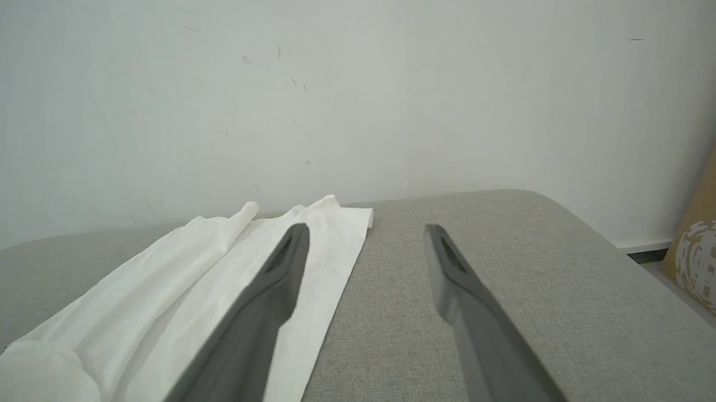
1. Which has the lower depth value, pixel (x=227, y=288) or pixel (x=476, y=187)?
pixel (x=227, y=288)
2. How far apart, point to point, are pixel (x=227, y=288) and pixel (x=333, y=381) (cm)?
16.0 centimetres
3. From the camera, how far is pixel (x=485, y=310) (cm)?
7.0 centimetres
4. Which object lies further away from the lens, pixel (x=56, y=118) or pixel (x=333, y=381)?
pixel (x=56, y=118)
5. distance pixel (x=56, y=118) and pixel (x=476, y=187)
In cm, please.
90.7 centimetres
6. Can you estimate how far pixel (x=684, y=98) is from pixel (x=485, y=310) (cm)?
84.1 centimetres
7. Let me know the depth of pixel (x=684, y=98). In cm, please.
55.6 centimetres
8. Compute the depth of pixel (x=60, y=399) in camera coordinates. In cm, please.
25.2 centimetres
